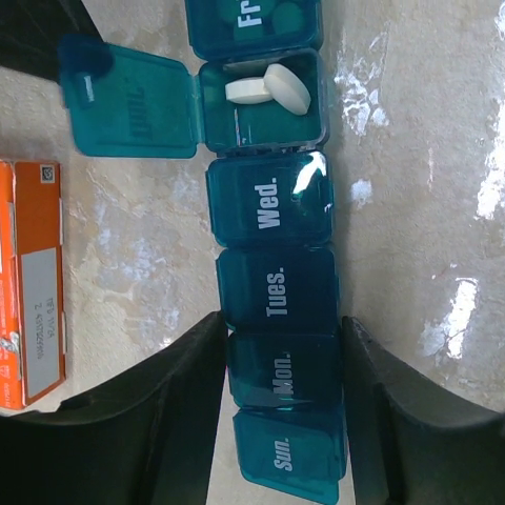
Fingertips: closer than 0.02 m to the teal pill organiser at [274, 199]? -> nope
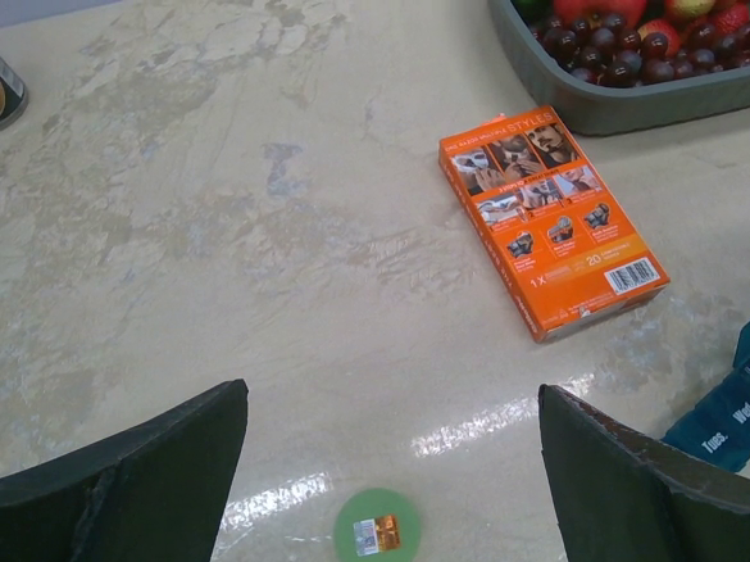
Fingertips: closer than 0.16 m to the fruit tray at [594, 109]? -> nope
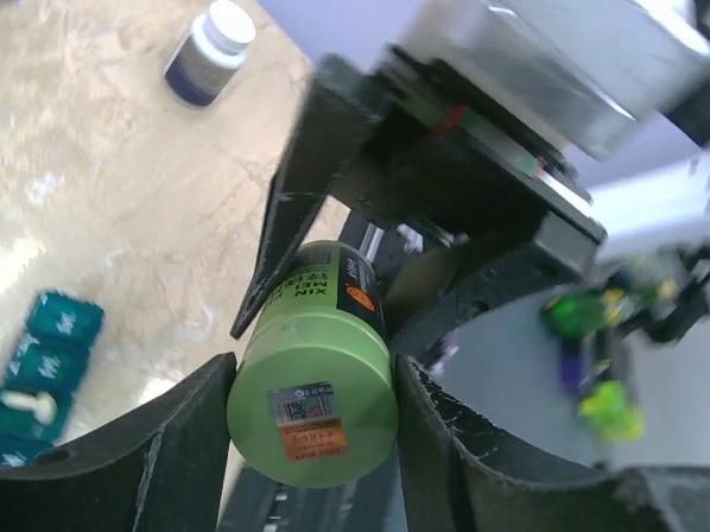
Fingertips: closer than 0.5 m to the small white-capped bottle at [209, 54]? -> yep
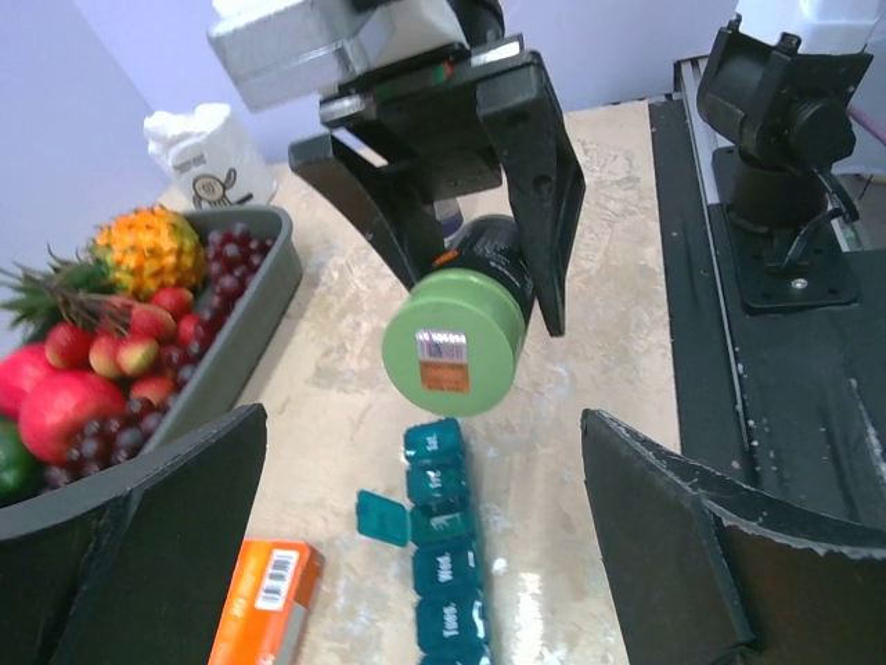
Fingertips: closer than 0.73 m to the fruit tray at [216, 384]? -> yep
